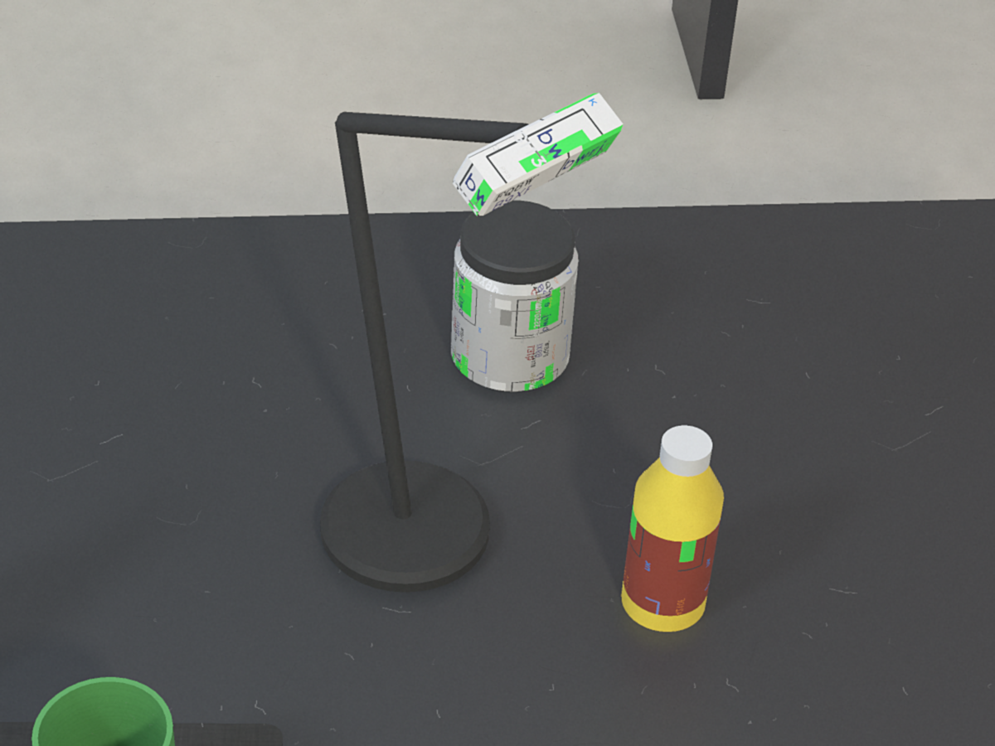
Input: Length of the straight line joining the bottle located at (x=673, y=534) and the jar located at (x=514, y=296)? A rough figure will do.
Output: 0.2 m.
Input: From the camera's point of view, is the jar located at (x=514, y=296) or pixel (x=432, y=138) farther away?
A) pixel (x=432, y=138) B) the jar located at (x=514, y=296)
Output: B) the jar located at (x=514, y=296)
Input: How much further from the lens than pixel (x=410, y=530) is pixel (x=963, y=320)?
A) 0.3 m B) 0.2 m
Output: B) 0.2 m
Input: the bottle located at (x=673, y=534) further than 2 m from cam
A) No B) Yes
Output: A) No
